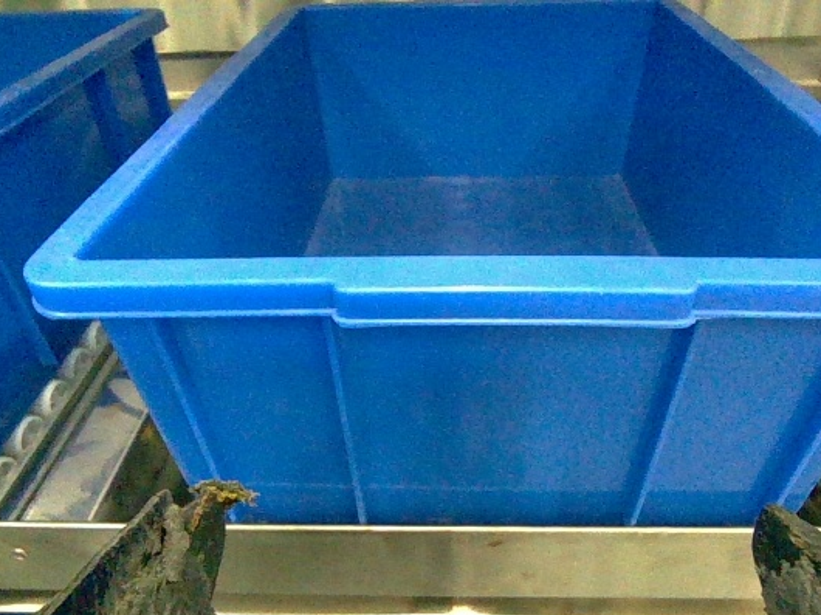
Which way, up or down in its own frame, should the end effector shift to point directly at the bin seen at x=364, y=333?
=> down
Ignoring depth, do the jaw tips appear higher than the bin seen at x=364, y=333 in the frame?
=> no
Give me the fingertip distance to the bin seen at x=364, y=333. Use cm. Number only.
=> 13.3
